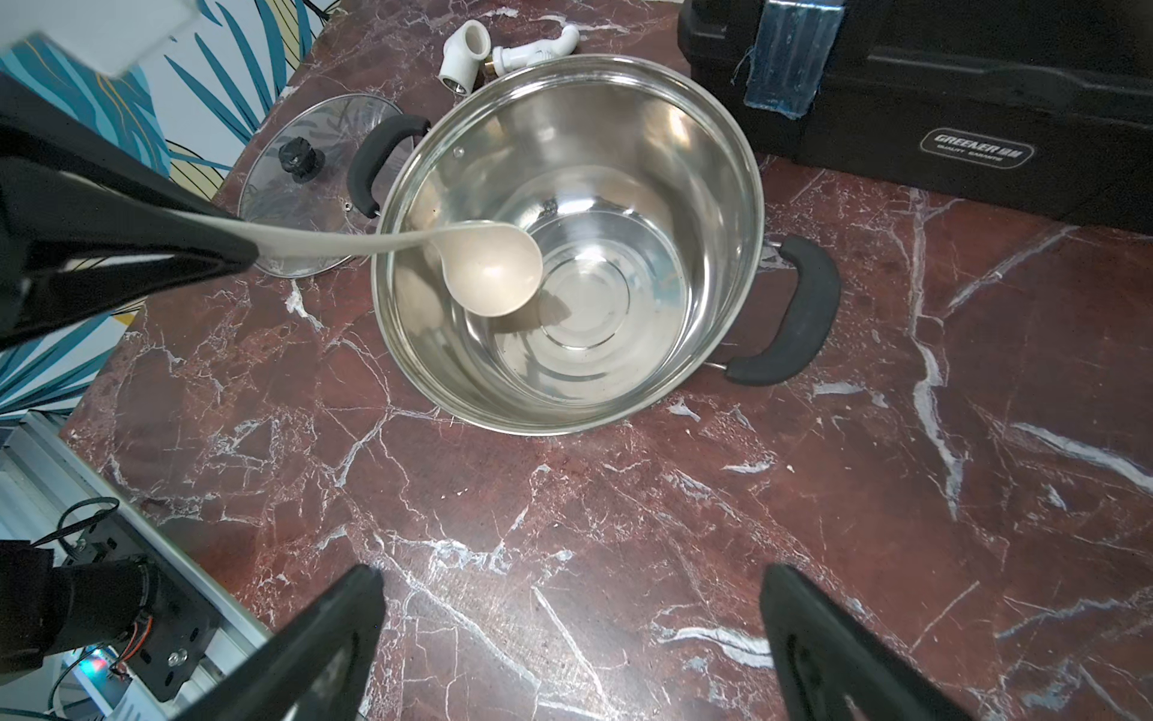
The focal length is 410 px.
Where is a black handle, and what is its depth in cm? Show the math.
Pixel: (811, 313)
Edges: (761, 385), (822, 250)
Size in pixels = sqrt((822 - 761)^2 + (385 - 250)^2) = 148 px
Real size ≈ 7.5 cm
Distance = focal length * real size / size in pixels = 410 * 7.5 / 148 = 20.8 cm
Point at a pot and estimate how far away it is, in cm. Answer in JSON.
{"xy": [594, 151], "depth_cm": 33.4}
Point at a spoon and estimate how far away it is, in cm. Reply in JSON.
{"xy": [490, 256], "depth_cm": 34.2}
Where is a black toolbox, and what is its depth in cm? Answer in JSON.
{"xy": [991, 101], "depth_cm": 24.2}
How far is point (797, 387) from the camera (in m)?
0.312
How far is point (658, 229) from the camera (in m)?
0.354
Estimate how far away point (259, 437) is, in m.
0.413
